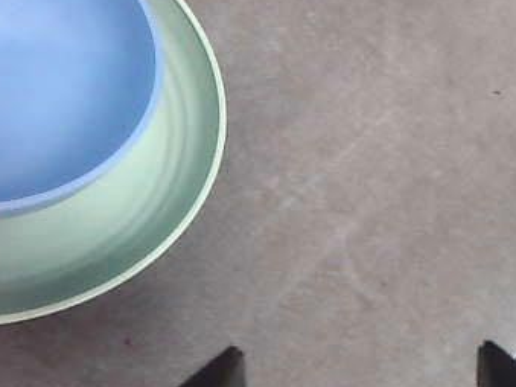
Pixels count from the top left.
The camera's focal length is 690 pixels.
Would the fingertips undershoot the level of the blue bowl at <14, 57> were the gripper moved 34 cm forward along its axis?
(a) No (b) Yes
(a) No
gripper stays still: does the blue bowl at <14, 57> need to go right to line up with it?
(a) No (b) Yes
(b) Yes
